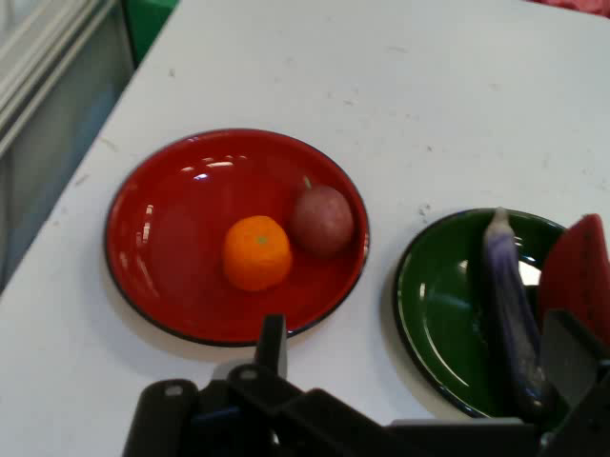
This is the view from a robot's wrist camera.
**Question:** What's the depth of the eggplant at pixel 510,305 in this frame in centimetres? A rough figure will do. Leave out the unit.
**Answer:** 51

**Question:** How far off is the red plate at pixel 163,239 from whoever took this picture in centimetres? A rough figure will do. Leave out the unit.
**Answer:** 56

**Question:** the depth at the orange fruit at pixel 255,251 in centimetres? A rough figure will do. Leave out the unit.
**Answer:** 50

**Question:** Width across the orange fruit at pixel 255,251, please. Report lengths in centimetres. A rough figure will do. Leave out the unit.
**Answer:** 6

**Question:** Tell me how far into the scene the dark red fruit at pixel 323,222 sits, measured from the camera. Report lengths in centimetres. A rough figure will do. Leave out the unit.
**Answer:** 53

